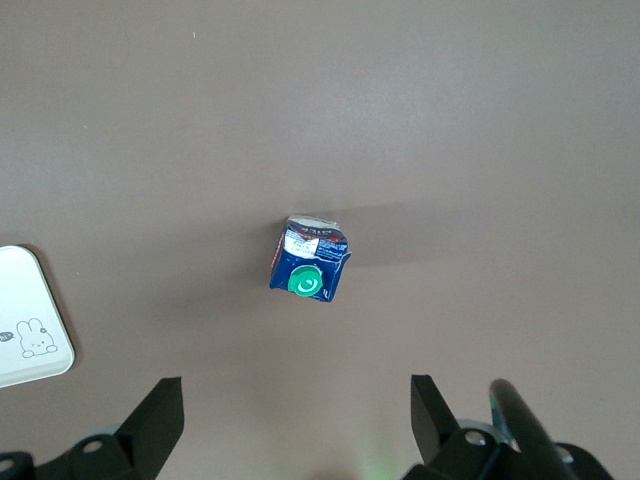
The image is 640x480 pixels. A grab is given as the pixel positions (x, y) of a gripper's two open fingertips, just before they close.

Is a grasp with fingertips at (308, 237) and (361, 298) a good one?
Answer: No

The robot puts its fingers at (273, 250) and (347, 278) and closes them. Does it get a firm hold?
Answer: Yes

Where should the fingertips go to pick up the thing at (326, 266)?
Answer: [[271, 250], [349, 273]]

